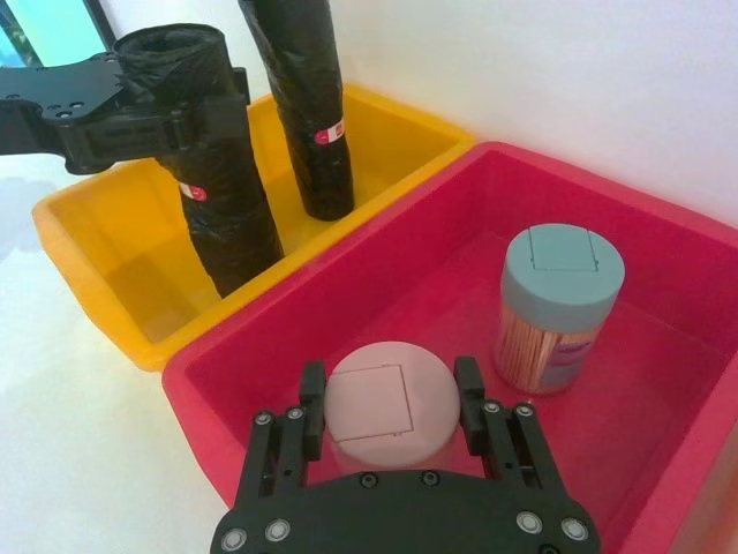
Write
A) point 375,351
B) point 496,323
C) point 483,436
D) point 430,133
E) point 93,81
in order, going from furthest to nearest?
1. point 430,133
2. point 496,323
3. point 93,81
4. point 375,351
5. point 483,436

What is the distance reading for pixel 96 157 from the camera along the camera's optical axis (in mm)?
190

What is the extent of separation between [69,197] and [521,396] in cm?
30.2

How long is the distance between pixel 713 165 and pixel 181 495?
1.027 ft

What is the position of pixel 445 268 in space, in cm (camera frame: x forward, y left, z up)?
(30.3, -5.0, 0.6)

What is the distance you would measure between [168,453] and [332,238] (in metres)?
0.14

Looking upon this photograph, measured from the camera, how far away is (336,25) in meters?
0.35

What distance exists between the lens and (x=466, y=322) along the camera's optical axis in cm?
27.4

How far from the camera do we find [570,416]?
228 mm

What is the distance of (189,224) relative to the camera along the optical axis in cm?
26.7

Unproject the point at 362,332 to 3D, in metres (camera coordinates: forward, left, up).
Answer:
(0.274, 0.005, -0.034)

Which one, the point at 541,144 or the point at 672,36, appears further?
the point at 541,144

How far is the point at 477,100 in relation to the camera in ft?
0.98

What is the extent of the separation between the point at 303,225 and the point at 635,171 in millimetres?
226

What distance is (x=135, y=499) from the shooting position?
225mm

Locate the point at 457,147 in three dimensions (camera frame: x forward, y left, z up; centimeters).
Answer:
(29.1, -5.5, 8.3)

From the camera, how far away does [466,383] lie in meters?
0.16

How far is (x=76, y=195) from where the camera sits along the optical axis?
0.961ft

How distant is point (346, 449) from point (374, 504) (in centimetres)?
5.0

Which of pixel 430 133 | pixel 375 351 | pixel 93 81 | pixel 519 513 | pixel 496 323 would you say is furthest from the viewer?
pixel 430 133

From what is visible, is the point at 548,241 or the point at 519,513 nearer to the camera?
the point at 519,513

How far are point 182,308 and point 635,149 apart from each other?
294 millimetres
